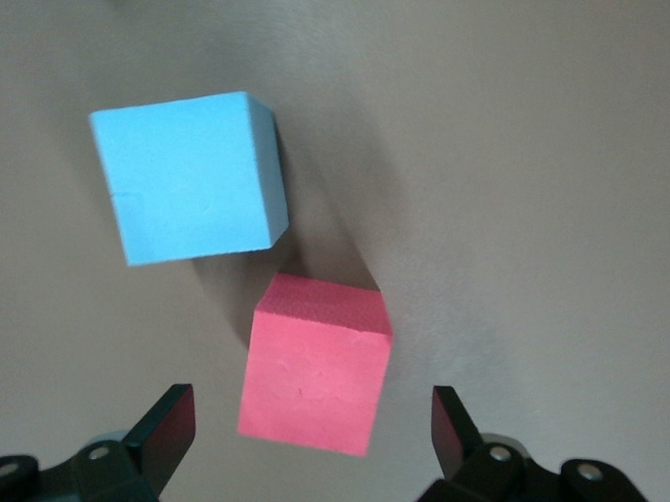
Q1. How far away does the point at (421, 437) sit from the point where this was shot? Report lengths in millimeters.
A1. 249 millimeters

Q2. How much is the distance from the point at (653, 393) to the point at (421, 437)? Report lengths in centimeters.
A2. 14.1 centimeters

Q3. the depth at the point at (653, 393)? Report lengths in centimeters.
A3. 24.1 centimeters

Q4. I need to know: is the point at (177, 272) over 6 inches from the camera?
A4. Yes

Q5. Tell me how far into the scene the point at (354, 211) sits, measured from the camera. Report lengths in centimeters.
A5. 21.7 centimeters

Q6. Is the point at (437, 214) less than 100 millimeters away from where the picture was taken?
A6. No

